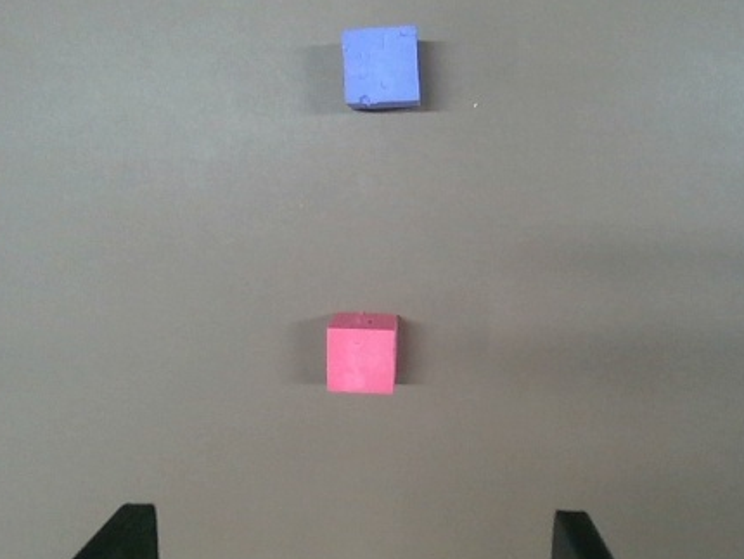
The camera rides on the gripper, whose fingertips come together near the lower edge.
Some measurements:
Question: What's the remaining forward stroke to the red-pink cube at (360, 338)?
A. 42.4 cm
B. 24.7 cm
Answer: A.

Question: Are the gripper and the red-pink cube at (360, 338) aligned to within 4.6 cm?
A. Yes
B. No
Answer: A.

